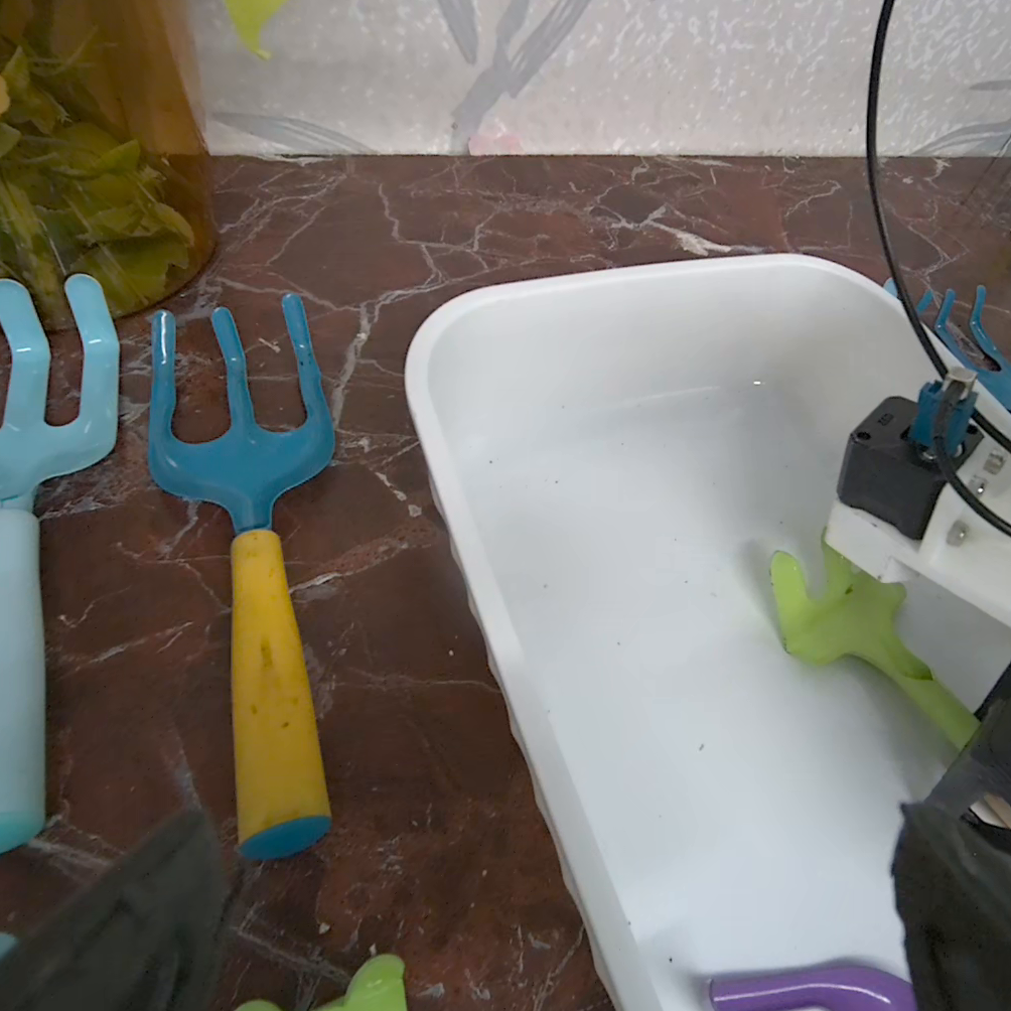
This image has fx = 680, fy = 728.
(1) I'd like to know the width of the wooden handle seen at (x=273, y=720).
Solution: About 2.3 centimetres.
